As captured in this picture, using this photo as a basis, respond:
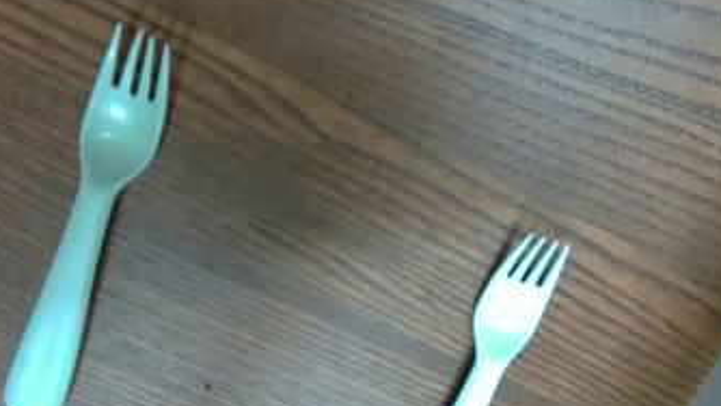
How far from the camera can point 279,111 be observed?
0.251 metres

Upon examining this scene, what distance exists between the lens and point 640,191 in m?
0.256

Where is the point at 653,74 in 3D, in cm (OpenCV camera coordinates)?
(10.5, -4.6, 24.3)

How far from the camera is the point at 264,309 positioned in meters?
0.274

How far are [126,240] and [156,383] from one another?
60 mm

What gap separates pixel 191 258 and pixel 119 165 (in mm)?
43

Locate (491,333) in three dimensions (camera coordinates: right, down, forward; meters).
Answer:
(0.051, 0.051, 0.267)

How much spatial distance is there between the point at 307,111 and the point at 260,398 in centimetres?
11.8

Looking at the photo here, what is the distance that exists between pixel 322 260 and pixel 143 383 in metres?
0.088

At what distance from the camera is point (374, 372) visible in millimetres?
281

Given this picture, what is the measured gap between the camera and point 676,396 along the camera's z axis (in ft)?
0.924

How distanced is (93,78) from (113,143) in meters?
0.024

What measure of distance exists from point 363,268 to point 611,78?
115 mm

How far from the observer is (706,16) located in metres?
0.236

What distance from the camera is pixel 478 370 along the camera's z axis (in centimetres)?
27.3

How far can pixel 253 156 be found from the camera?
256 millimetres

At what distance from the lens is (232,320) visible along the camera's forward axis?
27.6 cm

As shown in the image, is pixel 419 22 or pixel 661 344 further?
pixel 661 344

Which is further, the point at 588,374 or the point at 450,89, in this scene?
the point at 588,374

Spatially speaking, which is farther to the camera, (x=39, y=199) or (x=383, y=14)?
(x=39, y=199)

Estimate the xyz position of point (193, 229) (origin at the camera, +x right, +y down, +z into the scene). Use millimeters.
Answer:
(-60, 10, 265)
